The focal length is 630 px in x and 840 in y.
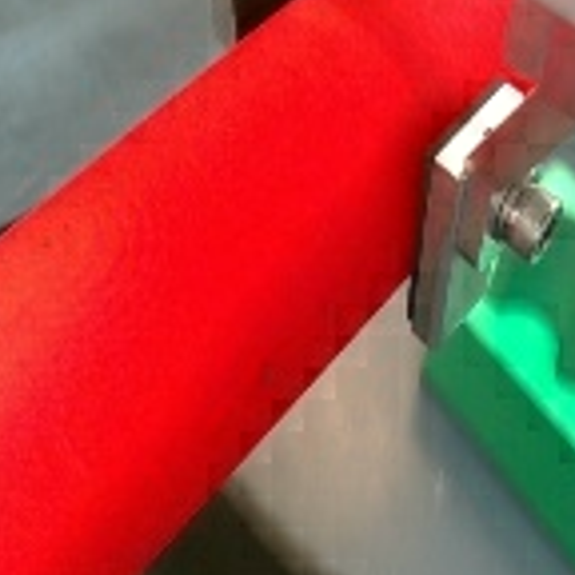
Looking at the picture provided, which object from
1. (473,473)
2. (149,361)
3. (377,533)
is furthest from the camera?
(473,473)

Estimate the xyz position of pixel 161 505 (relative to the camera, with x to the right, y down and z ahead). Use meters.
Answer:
(-0.022, 0.028, 0.107)

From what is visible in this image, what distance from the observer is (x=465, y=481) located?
0.320m

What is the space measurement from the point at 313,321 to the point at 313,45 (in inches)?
1.57

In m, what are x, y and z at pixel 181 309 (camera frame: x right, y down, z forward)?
(-0.017, 0.003, 0.104)

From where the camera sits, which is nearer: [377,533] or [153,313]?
[153,313]

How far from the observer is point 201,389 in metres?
0.106

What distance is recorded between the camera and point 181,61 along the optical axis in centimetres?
46.4

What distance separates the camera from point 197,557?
0.278 m

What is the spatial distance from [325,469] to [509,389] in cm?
9.7

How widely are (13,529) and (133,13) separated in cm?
39.9

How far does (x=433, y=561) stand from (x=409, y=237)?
0.200 m

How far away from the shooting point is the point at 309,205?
0.113m

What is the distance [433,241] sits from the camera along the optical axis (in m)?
0.123

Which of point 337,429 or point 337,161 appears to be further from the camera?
point 337,429

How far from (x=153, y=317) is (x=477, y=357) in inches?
9.64

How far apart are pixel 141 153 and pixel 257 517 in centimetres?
21.2

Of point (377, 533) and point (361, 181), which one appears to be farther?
point (377, 533)

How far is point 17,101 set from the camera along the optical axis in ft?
1.307

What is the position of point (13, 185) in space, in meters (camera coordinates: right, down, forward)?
(-0.166, -0.046, 0.391)

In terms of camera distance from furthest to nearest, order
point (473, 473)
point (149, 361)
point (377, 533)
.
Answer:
point (473, 473), point (377, 533), point (149, 361)

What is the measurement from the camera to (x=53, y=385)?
0.097 meters

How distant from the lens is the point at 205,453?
110 millimetres
